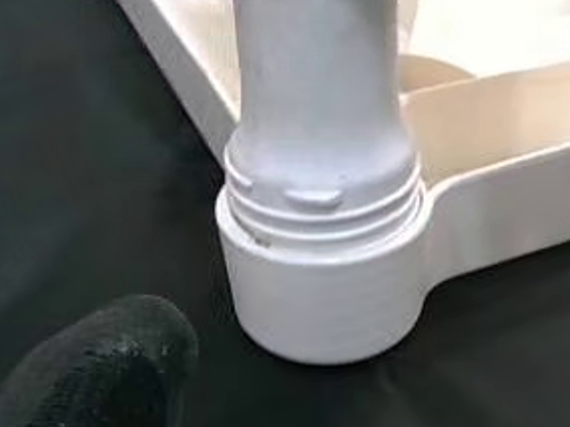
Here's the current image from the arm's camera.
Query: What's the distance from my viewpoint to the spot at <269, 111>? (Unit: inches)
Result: 7.6 inches or so.
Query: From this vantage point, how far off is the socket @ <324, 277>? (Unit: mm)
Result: Close to 200 millimetres.
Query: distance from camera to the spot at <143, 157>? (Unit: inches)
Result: It's 12.4 inches away.
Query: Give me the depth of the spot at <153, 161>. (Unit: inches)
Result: 12.3 inches or so.
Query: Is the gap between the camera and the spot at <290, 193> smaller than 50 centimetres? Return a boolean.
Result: True
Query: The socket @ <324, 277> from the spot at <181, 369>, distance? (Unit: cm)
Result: That's roughly 10.6 centimetres.
